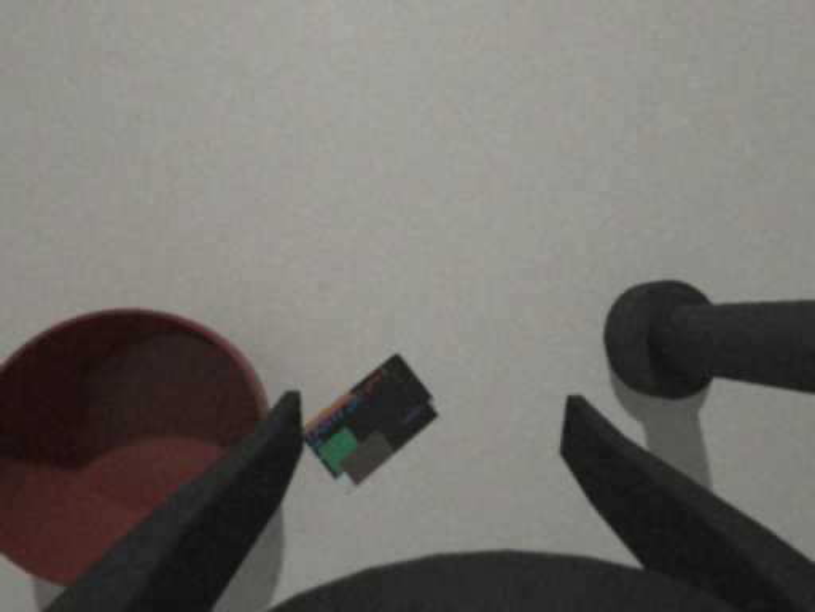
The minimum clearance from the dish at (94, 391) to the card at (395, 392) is 2.2 cm.
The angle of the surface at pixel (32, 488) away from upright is 13°.
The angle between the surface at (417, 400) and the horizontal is 0°.
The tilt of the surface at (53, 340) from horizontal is 84°.
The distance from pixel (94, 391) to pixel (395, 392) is 18.8 cm.
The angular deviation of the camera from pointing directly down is 10°.
